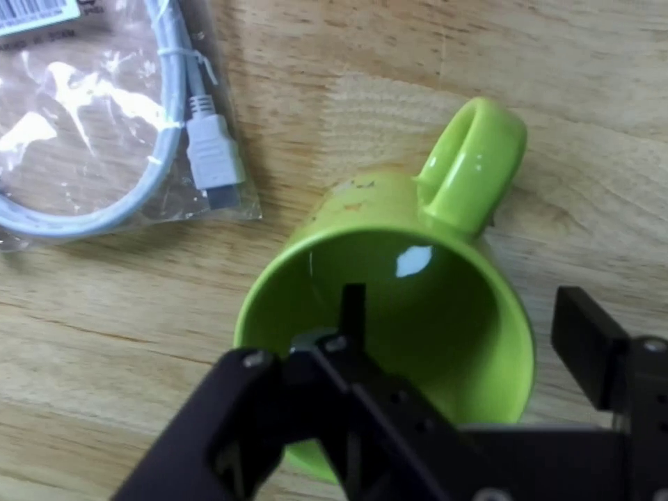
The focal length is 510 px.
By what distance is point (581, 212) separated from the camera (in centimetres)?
21.5

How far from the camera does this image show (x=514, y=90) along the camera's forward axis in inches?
8.03

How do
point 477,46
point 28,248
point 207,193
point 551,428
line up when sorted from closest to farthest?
point 551,428
point 477,46
point 207,193
point 28,248

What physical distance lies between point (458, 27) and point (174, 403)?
8.96 inches

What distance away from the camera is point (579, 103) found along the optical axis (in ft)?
0.663

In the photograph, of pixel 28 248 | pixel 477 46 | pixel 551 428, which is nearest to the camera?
pixel 551 428

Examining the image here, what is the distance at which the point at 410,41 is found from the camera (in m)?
0.204

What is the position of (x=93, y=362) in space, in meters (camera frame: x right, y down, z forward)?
(-0.123, 0.058, 0.273)

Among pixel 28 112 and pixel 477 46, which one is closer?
pixel 477 46

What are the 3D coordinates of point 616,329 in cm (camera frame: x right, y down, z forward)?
(7.4, 2.1, 12.8)

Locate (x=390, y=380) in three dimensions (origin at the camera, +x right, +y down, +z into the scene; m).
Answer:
(0.011, 0.026, 0.100)

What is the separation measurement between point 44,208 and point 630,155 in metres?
0.260

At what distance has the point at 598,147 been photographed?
206mm

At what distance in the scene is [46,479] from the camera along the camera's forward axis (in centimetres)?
30.2

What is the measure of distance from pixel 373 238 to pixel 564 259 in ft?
0.284

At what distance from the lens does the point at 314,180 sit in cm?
22.7

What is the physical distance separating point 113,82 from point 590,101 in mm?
198

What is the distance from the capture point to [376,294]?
22.9cm

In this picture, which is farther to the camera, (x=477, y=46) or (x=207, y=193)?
(x=207, y=193)

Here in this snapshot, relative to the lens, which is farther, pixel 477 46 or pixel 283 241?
pixel 283 241

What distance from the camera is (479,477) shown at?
0.072 meters

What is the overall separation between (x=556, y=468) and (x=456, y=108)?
0.520 feet

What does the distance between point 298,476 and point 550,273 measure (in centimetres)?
17.2
